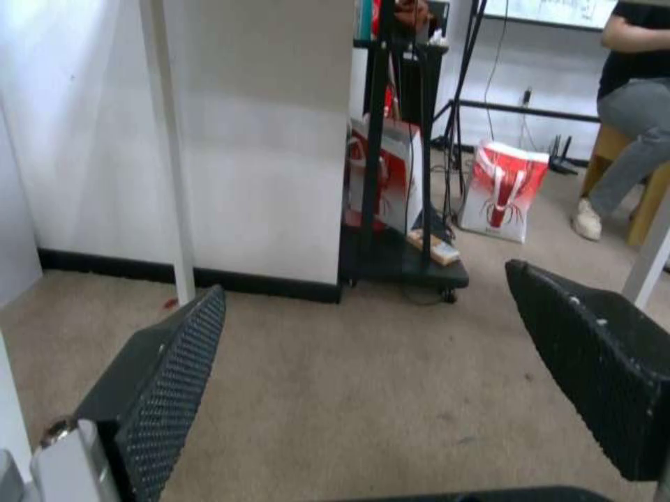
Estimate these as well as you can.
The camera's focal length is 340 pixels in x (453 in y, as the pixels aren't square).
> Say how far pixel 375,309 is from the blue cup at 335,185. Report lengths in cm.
Not in this picture.
